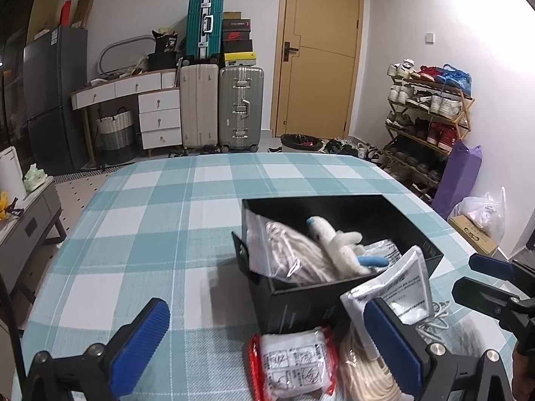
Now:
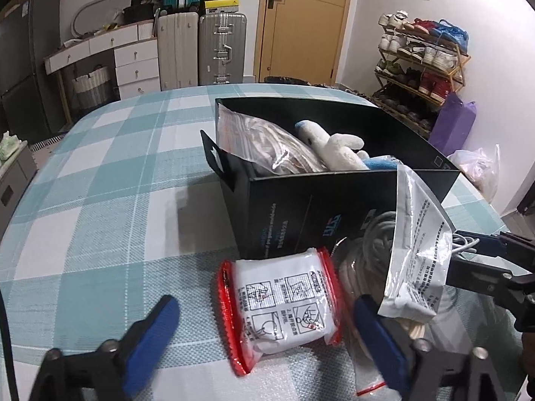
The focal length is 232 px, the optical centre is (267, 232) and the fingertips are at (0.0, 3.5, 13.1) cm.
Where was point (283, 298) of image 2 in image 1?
[294, 361]
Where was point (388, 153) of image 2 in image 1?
[385, 237]
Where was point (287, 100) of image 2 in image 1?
[300, 199]
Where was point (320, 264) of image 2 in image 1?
[323, 338]
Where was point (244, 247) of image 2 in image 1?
[263, 324]
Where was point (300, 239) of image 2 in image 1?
[305, 319]
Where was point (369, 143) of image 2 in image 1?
[369, 228]
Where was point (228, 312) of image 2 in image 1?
[252, 370]
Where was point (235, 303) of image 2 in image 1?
[261, 364]
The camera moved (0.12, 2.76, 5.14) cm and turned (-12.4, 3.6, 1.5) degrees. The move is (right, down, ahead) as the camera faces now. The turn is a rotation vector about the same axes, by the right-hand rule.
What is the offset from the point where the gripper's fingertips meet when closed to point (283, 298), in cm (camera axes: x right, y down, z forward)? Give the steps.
Match in image 1: (294, 361)
Lens distortion: too large to triangulate
Estimated depth ≈ 11.2 cm
Right of the camera = (x − centre x) × depth / focal length = (283 − 267) × 11.2 / 232 = 0.8 cm
Down from the camera = (y − centre y) × depth / focal length = (298 − 232) × 11.2 / 232 = 3.2 cm
From the fingertips = (right, down, depth) − fingertips = (0.8, 3.2, 11.2) − (0.0, 3.5, 13.1) = (0.8, -0.3, -1.9) cm
Between the fingers? yes
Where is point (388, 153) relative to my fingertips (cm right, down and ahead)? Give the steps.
Match in image 1: (385, 237)
Lens distortion: too large to triangulate
Estimated depth ≈ 20.8 cm
Right of the camera ≈ 12.5 cm
Down from the camera ≈ -8.2 cm
From the fingertips = (right, down, depth) − fingertips = (12.5, -8.2, 20.8) − (0.0, 3.5, 13.1) = (12.5, -11.7, 7.7) cm
Between the fingers? no
